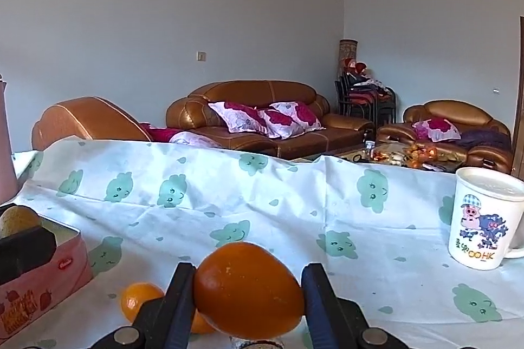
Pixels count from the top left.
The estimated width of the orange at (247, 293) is 0.039 meters.
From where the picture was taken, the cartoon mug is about 0.273 meters away.
